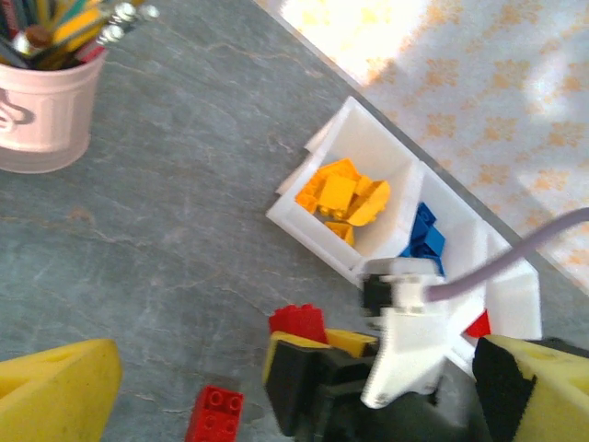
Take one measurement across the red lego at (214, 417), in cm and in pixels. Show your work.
Real size: about 3.5 cm
Edges: (193, 412), (238, 424)
Size in the image = sqrt((238 - 193)^2 + (424 - 412)^2) = 47 px
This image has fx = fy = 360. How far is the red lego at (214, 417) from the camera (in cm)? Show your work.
Depth = focal length * real size / size in the image = 360 * 3.5 / 47 = 26.8 cm
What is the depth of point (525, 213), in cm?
70.3
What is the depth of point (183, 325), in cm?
29.8
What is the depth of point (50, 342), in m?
0.246
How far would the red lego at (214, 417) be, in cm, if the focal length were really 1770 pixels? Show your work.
Depth = focal length * real size / size in the image = 1770 * 3.5 / 47 = 131.8 cm
